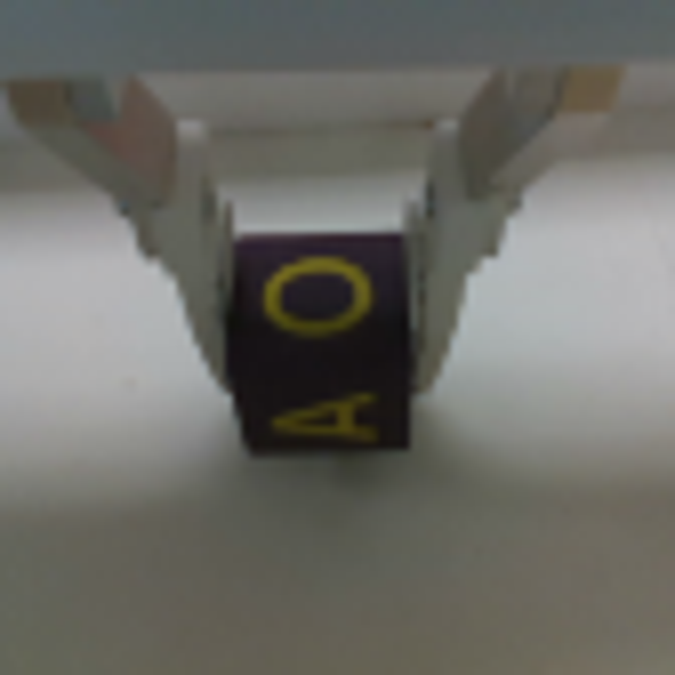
Pixel (445, 526) has a depth from the camera of 18.3 cm.
Relative to the camera, pixel (309, 188) is deeper than pixel (389, 445) by 5.9 cm.
A straight line from pixel (140, 502) to pixel (606, 478) would be 10.4 cm long.
